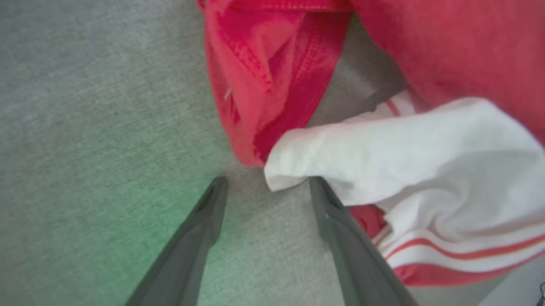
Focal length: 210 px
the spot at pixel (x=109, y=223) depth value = 10.6 cm
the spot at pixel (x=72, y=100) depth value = 10.1 cm
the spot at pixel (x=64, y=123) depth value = 10.0 cm
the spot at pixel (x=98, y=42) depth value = 10.2 cm
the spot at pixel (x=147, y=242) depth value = 11.0 cm
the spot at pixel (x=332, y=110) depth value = 11.9 cm
